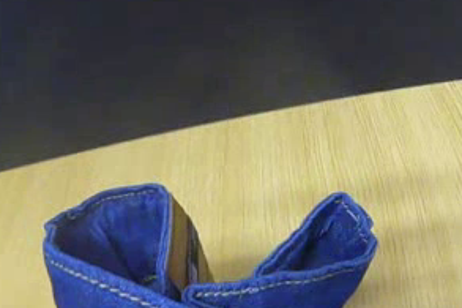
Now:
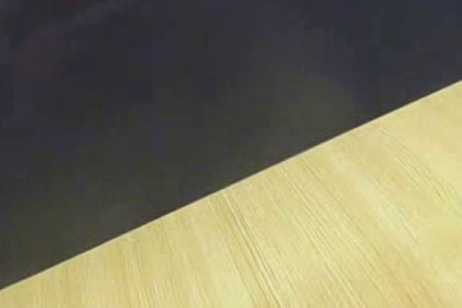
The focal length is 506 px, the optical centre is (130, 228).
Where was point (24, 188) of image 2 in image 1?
[206, 15]
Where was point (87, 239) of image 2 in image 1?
[262, 102]
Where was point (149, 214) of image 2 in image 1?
[349, 88]
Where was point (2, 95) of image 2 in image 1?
out of view
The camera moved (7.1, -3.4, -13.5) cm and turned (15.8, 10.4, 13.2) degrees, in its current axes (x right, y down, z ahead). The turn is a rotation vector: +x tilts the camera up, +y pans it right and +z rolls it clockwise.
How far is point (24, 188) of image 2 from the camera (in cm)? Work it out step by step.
Match in image 1: (206, 15)
Lens distortion: too large to triangulate
Depth ≈ 52.7 cm
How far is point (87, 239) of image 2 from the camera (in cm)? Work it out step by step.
Match in image 1: (262, 102)
Lens distortion: too large to triangulate
Depth ≈ 60.9 cm
